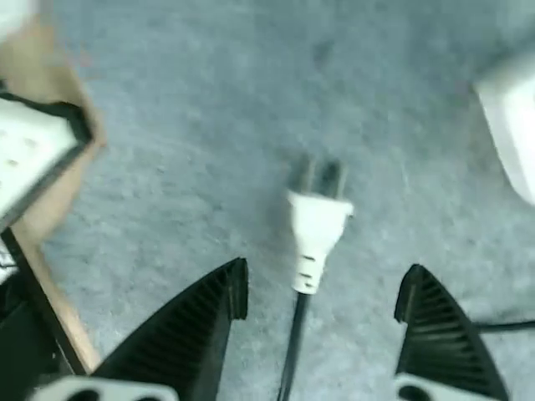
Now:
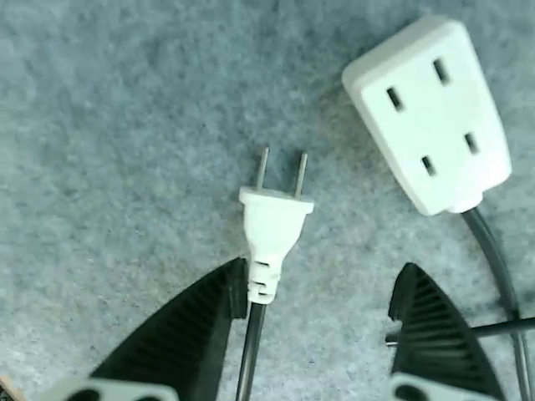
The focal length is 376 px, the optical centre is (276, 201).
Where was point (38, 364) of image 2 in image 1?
hidden
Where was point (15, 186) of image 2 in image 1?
[164, 168]
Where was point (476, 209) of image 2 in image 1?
out of view
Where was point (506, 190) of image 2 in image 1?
out of view
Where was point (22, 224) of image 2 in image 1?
[161, 204]
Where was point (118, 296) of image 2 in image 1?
hidden
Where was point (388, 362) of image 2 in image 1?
hidden
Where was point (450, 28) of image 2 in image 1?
out of view
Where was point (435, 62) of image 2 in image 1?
out of view
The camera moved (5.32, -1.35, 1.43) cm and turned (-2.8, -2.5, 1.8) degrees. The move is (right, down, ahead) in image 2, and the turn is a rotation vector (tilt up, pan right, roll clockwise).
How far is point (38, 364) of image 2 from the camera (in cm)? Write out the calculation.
Same point in image 1: hidden, so can't triangulate
Depth by eye ~ 17.4 cm
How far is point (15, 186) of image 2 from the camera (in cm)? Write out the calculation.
Same point in image 1: (164, 168)
Lens distortion: small
Without the rotation = (164, 168) rotated by (2.8, 2.5, -1.8) degrees = (180, 153)
Shift in x = 180 - 15 = 165 px
Pixels from centre = 180 - 276 = -96 px
Depth = (focal length * move right - pixels from centre * move ahead) / shift = (376 * 5.32 - (-96) * 1.43) / 165 = (2000.32 - (-137.28)) / 165 = 2137.6 / 165 = 13.0 cm
